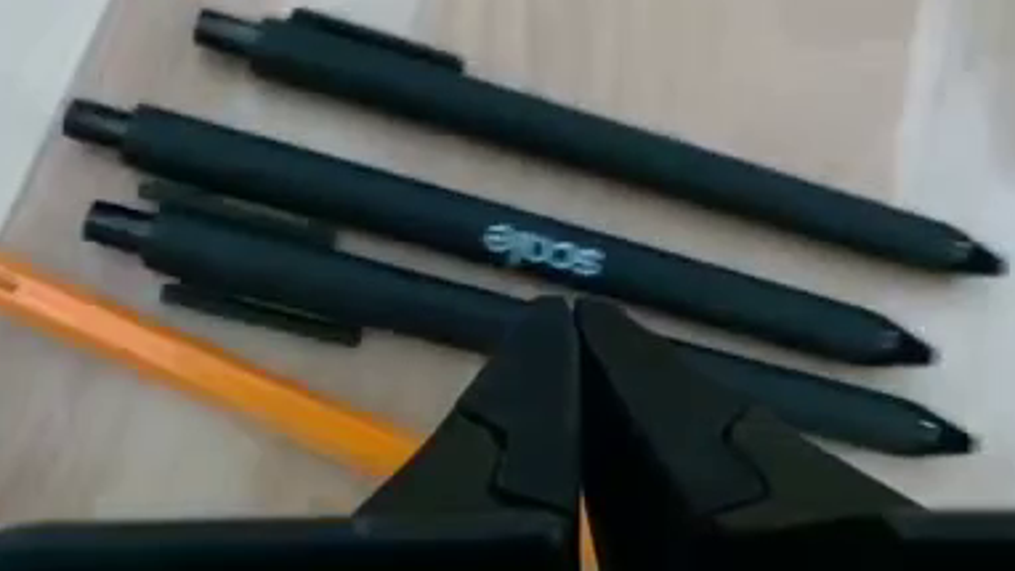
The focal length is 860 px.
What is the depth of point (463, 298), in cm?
12.9
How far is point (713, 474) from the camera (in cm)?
6.2
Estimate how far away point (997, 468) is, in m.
0.151
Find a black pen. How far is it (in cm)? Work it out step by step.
Position in the image: (309, 49)
Endpoints: (201, 18), (989, 250)
Span in pixels = √((989 − 201)² + (250 − 18)²) = 821 px
True span ≈ 14.1 cm
Depth = focal length × true span / span in pixels = 860 × 14.1 / 821 = 14.8 cm
